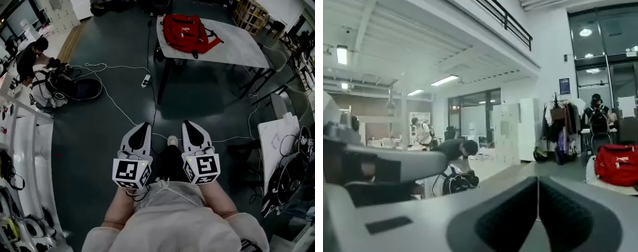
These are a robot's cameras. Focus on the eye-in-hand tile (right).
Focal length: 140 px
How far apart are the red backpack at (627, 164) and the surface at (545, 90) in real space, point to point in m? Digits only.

3.37

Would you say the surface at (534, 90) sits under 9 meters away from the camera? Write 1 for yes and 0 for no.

1

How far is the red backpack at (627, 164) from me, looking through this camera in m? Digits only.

0.49

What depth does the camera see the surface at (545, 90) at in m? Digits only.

3.48

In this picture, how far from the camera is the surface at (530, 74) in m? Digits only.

3.54

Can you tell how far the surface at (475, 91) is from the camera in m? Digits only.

5.67

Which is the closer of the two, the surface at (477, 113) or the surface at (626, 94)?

surface at (626, 94)

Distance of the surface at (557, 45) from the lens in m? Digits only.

3.14

